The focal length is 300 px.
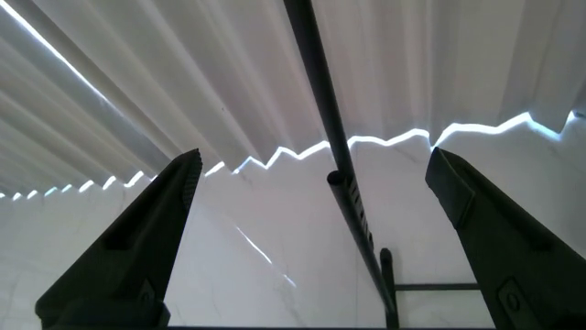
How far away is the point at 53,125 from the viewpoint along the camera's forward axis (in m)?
1.367

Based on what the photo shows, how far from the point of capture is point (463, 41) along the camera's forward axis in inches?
35.76

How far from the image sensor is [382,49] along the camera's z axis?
3.147ft

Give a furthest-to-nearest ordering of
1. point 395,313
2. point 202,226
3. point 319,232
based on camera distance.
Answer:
1. point 202,226
2. point 319,232
3. point 395,313

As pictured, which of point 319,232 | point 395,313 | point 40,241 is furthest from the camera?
point 40,241

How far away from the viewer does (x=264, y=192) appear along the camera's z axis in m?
1.331

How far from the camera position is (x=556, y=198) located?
949 mm

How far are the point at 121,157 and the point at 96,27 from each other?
0.760 metres

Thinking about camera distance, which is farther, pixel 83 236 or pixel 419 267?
pixel 83 236

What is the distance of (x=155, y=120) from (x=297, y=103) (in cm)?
61.6

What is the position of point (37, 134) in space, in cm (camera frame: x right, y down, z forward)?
(-122.9, -15.6, 142.7)

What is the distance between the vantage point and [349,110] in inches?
47.33

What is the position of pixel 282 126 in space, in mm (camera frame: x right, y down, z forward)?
(-35, -173, 1282)

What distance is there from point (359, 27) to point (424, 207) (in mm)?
662

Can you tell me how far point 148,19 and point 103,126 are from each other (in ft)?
1.953

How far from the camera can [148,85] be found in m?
1.129

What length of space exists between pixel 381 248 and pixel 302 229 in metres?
0.301

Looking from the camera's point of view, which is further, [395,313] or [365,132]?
[365,132]

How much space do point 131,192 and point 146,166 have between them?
8.76 inches

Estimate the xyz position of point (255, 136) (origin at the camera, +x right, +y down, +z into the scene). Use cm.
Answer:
(-15.8, -13.5, 132.6)

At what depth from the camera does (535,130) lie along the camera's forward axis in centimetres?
108.8

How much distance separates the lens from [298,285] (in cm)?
104.3

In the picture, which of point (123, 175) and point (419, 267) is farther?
point (123, 175)
